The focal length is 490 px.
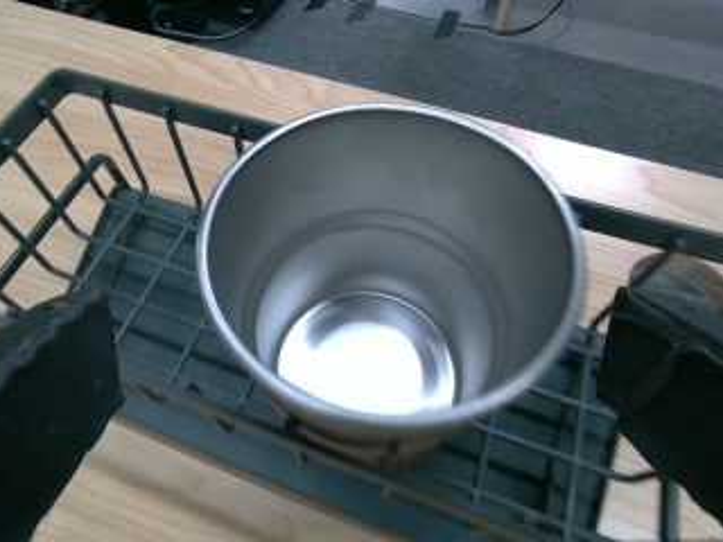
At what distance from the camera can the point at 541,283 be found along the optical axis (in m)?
0.117

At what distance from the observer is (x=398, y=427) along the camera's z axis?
0.284 ft

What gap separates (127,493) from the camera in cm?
19.0

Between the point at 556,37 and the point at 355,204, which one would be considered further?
the point at 556,37

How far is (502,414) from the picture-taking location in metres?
0.188

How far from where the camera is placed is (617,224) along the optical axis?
0.471 feet

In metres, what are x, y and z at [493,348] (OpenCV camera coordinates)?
(0.037, 0.022, 0.144)

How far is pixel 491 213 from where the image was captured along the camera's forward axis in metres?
0.131

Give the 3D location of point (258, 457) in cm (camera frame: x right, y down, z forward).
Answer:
(-4.0, 7.2, 18.7)

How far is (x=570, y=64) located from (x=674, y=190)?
1.297m

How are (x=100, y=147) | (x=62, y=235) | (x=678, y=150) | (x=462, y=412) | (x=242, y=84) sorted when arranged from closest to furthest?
(x=462, y=412)
(x=62, y=235)
(x=100, y=147)
(x=242, y=84)
(x=678, y=150)

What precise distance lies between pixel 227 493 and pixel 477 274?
133 millimetres

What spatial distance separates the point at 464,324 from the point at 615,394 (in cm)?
7.2

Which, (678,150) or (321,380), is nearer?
(321,380)

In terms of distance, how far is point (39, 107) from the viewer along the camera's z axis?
0.530ft

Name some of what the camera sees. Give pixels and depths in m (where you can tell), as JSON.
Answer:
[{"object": "shiny steel cup", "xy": [392, 258], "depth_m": 0.161}, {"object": "dark wire rack", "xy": [66, 77]}]

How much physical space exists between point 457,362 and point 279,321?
0.193 feet

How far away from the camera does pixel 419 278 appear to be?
0.162 m
